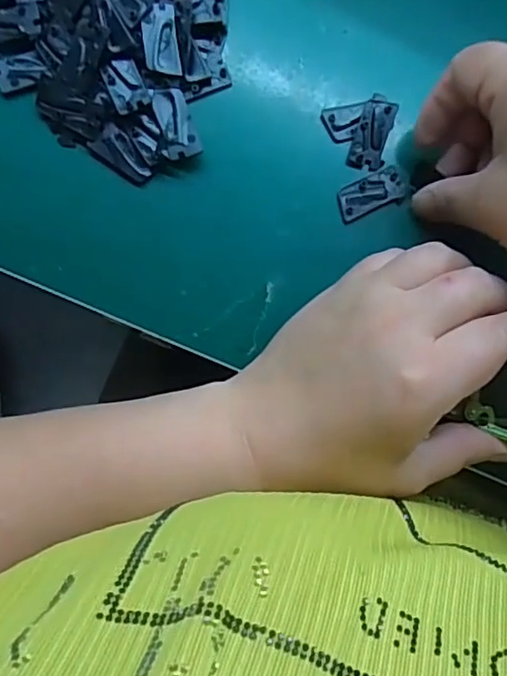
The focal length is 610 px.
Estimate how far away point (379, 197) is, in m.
0.304
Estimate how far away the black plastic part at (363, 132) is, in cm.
30.7
